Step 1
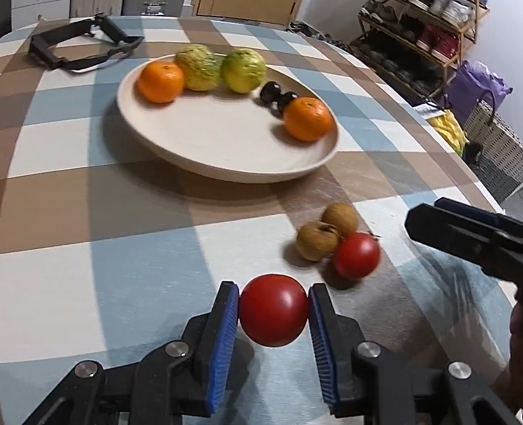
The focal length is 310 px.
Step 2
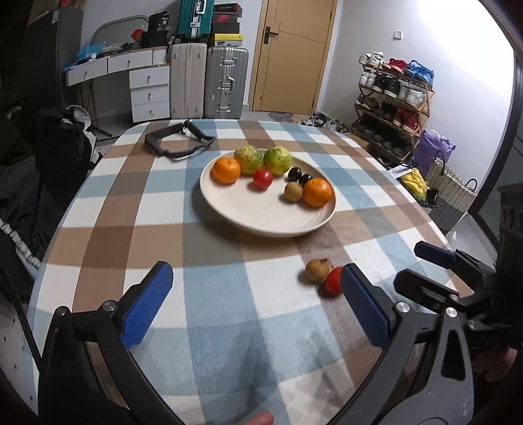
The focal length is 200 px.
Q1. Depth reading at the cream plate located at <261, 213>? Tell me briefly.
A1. Looks like 26.5 centimetres.

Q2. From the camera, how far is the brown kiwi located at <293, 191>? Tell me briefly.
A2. Its depth is about 27.6 centimetres.

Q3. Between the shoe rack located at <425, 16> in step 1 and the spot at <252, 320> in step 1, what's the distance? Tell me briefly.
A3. It comes to 181.4 centimetres.

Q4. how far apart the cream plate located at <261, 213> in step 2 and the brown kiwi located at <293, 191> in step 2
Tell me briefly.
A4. Around 5.4 centimetres, point to point.

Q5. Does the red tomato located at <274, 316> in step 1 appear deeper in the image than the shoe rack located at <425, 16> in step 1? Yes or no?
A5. no

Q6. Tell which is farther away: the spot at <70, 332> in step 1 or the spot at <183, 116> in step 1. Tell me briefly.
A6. The more distant is the spot at <183, 116> in step 1.

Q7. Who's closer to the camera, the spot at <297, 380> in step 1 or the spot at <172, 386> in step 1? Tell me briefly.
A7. That's the spot at <172, 386> in step 1.

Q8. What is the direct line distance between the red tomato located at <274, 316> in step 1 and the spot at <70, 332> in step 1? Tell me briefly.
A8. It comes to 10.1 centimetres.

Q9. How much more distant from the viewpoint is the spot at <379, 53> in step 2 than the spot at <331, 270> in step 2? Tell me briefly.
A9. About 90.2 centimetres further away.

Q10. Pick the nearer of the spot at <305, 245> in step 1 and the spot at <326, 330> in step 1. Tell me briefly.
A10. It's the spot at <326, 330> in step 1.

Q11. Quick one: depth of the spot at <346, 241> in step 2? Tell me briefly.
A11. About 24.9 centimetres.

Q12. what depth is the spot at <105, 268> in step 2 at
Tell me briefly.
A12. 16.7 centimetres.

